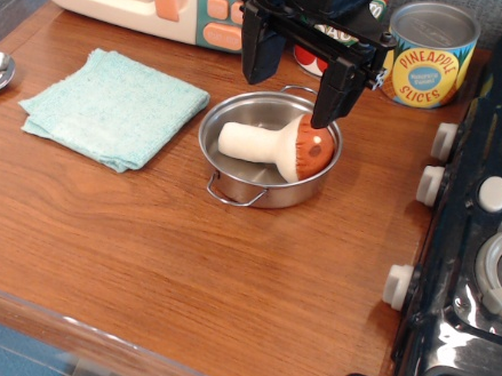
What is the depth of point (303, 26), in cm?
40.0
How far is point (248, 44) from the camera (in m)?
0.42
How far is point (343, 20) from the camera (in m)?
0.38
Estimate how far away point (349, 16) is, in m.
0.38
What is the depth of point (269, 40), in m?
0.42
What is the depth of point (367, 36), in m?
0.37
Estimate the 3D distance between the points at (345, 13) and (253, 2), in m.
0.06
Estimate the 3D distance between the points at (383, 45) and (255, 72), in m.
0.10
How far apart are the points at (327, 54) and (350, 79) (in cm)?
2.3
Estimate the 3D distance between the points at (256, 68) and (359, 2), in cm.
7.5
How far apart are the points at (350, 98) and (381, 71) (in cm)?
3.7
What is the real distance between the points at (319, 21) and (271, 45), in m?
0.06
